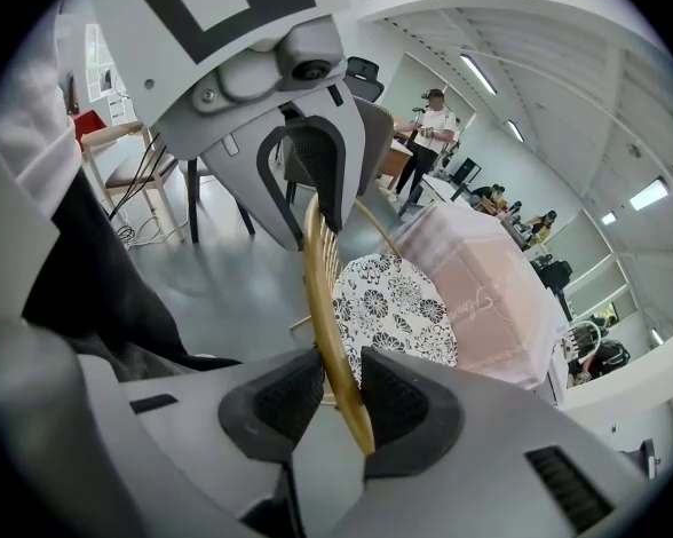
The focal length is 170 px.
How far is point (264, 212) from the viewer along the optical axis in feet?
0.339

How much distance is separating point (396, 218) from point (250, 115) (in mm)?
1827

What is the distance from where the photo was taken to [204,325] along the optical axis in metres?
0.654

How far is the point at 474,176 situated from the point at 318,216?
6.385 metres

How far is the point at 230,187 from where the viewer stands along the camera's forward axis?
0.083 meters

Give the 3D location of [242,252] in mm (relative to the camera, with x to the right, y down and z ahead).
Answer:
(-530, -90, 900)

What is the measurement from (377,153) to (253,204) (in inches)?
26.13

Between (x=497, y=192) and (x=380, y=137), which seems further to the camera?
(x=497, y=192)

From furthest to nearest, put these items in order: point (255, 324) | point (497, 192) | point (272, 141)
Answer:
1. point (497, 192)
2. point (255, 324)
3. point (272, 141)

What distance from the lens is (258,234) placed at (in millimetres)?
995

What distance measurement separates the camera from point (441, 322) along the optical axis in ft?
1.521

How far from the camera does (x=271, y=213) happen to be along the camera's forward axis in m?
0.106

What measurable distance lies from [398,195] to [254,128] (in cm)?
234.9

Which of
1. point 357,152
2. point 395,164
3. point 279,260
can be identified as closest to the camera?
point 357,152

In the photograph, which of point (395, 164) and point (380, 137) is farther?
point (395, 164)

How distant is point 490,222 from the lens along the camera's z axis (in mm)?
631

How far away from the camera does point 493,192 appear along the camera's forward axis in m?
3.453

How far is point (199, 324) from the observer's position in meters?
0.649

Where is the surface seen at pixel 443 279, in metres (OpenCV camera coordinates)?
(0.336, 0.036, 0.489)

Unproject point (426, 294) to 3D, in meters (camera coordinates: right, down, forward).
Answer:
(0.276, 0.081, 0.492)

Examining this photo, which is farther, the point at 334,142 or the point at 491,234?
the point at 491,234

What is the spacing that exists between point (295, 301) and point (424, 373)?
2.734ft

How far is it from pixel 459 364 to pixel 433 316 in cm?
18.8
